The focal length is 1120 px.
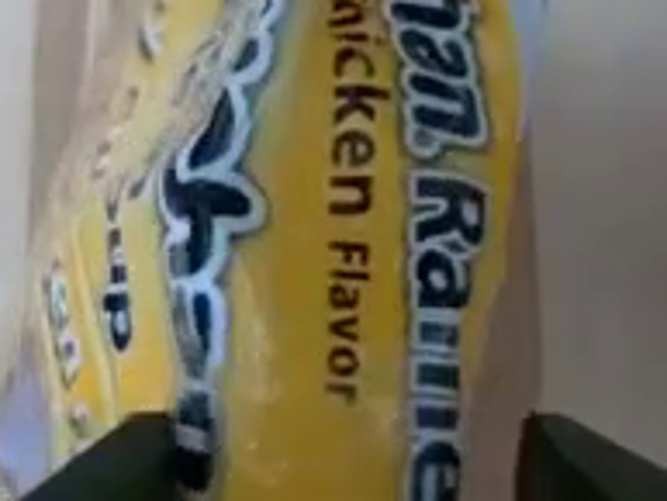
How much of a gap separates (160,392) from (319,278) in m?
0.021

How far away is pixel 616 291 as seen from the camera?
0.577ft

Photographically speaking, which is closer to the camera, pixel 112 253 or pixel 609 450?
pixel 609 450

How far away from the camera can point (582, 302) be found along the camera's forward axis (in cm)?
17.7

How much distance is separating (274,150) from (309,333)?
0.018 meters

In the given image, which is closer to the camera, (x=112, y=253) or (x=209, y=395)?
(x=209, y=395)

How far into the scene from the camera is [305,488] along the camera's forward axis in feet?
0.317

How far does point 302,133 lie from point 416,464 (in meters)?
0.032

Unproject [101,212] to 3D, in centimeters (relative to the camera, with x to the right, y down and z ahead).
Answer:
(-2.7, -0.4, 12.8)

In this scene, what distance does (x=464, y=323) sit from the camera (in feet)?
0.340

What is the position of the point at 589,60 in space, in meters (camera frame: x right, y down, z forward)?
(0.042, -0.031, 0.190)

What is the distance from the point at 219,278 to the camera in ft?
0.339

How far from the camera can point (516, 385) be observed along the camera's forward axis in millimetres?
177

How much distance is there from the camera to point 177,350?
0.106m

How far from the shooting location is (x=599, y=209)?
0.181 metres

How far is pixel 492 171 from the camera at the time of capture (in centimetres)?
11.2

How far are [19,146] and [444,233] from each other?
0.483 ft

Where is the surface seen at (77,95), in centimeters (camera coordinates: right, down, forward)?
(-5.3, -3.2, 22.9)

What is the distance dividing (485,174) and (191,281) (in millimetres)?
30
